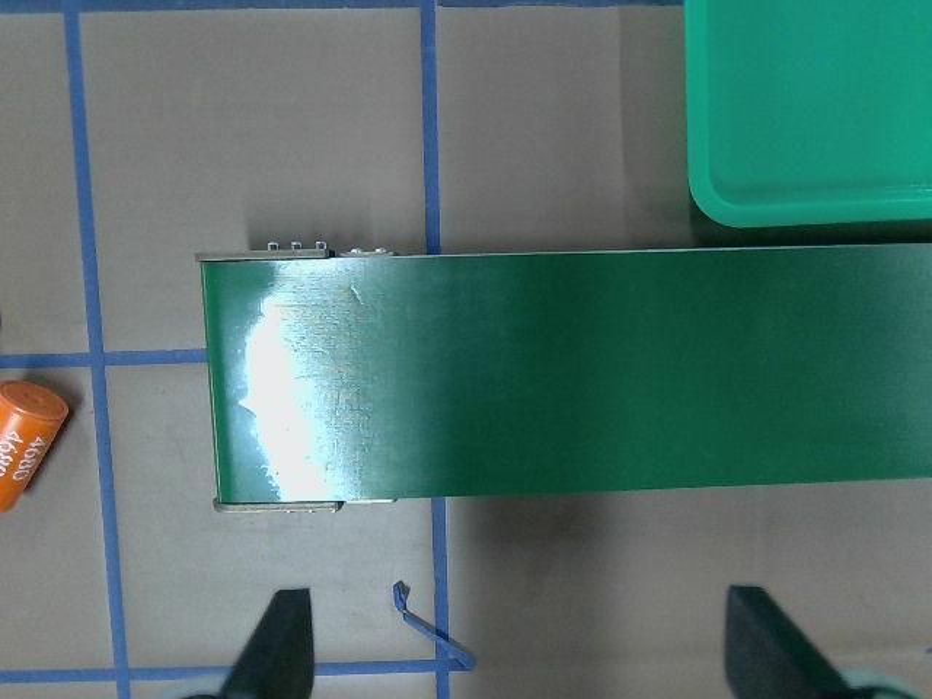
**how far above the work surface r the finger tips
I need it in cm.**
32.5 centimetres

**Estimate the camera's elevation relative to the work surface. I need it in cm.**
47.7 centimetres

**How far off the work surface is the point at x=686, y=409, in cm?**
7.3 centimetres

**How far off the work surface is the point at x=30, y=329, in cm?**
0.0 centimetres

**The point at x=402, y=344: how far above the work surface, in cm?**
7.3 centimetres

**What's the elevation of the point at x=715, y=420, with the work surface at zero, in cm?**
7.3 centimetres

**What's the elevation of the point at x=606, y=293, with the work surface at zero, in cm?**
7.3 centimetres

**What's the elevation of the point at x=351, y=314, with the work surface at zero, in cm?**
7.3 centimetres

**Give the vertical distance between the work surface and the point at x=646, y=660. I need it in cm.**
0.0 centimetres

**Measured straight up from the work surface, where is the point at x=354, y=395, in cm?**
7.3 centimetres

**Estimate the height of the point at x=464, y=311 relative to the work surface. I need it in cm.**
7.3 centimetres

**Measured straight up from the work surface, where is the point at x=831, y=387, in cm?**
7.2 centimetres

